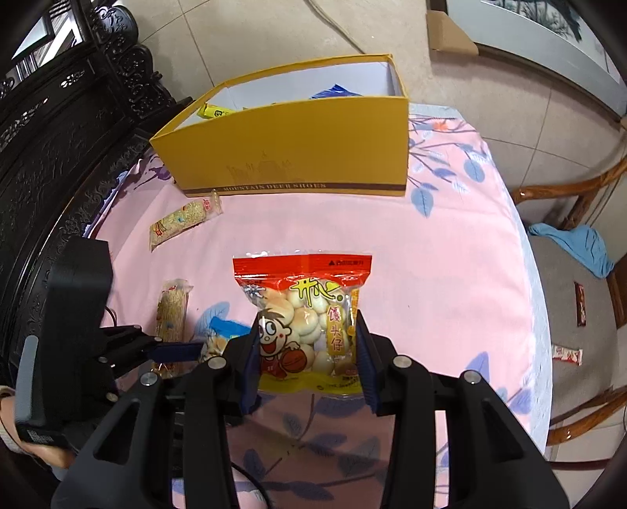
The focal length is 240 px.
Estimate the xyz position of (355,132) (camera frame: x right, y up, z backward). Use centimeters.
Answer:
(4.1, 11.4, -19.9)

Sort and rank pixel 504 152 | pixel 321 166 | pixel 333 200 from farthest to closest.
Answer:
1. pixel 504 152
2. pixel 333 200
3. pixel 321 166

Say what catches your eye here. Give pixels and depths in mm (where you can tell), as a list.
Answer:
- wooden chair (567, 303)
- yellow shoe box (290, 148): 232 mm
- pink cloth (431, 274): 197 mm

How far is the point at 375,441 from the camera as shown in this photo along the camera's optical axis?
0.133m

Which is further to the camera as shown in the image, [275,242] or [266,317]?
[275,242]

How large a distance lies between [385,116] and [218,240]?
0.227 m

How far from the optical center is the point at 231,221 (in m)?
0.289

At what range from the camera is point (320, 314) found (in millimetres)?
108

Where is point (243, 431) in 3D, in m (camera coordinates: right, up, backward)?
(-0.055, -0.143, -0.153)

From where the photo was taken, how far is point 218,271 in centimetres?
25.0

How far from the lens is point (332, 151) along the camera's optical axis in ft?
0.736

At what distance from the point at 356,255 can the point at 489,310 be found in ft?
0.482

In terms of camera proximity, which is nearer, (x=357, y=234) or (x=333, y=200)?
(x=357, y=234)

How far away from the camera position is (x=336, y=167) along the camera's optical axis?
0.790 feet

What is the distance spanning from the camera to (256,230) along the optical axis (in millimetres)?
271

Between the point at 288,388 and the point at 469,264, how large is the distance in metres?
0.192

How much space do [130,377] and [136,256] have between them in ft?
0.610

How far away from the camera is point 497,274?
0.583 feet
